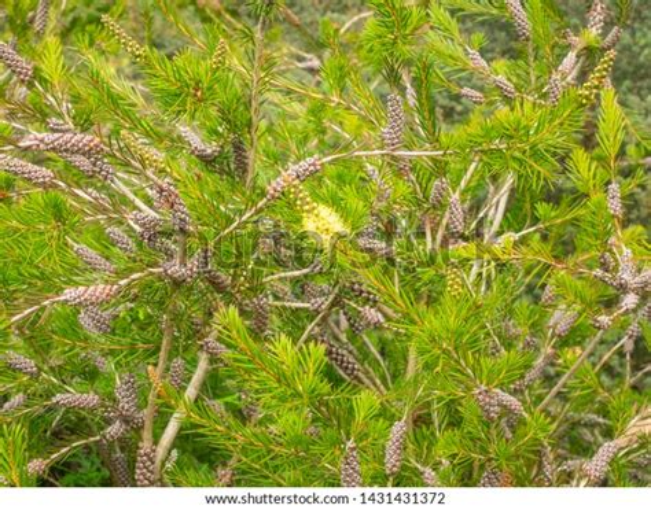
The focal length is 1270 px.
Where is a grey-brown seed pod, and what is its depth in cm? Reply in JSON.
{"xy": [65, 144], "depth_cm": 87.0}
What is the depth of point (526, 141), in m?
0.936
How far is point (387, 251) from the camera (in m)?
1.065
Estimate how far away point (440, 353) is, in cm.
92.2
